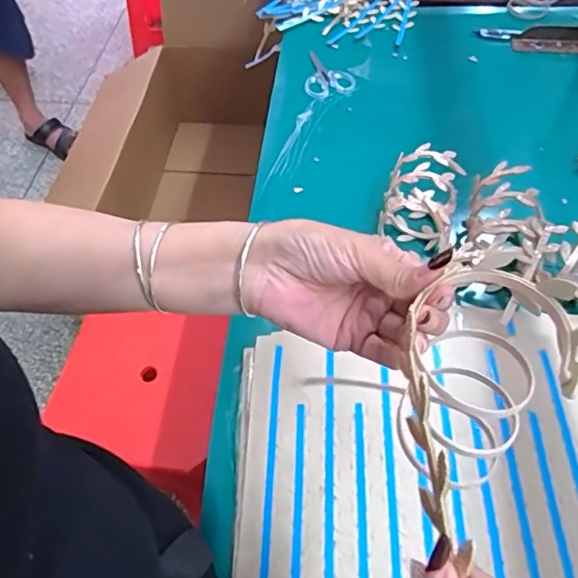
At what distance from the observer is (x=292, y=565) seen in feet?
1.34

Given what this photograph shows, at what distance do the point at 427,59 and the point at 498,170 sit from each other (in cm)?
32.1

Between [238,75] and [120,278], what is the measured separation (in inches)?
60.61

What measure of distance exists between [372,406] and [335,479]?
0.213 feet

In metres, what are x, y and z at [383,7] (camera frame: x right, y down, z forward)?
(0.154, -0.465, 0.880)

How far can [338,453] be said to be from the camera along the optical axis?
17.58 inches

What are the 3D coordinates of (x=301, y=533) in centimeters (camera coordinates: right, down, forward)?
(0.9, 17.6, 42.0)

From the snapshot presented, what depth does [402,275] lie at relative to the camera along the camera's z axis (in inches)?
10.98

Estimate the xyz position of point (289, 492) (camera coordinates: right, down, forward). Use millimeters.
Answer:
(0, 154, 439)

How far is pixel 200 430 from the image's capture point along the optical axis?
820 millimetres

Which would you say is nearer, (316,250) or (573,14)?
(316,250)

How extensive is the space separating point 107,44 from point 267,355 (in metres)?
2.13

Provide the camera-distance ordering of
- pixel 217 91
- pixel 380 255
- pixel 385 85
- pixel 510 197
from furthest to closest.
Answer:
pixel 217 91
pixel 385 85
pixel 510 197
pixel 380 255

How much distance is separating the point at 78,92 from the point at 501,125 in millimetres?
1778

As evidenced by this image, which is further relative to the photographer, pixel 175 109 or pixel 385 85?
pixel 175 109

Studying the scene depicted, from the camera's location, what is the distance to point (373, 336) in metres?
0.32

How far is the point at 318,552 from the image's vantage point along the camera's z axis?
409mm

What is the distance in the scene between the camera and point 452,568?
0.22 m

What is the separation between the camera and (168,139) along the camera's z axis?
1.86 m

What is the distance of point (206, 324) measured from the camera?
34.40 inches

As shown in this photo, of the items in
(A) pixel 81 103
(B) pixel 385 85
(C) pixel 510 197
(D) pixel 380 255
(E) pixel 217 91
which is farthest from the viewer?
(A) pixel 81 103

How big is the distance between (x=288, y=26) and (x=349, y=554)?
30.38 inches

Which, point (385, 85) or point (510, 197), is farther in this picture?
point (385, 85)
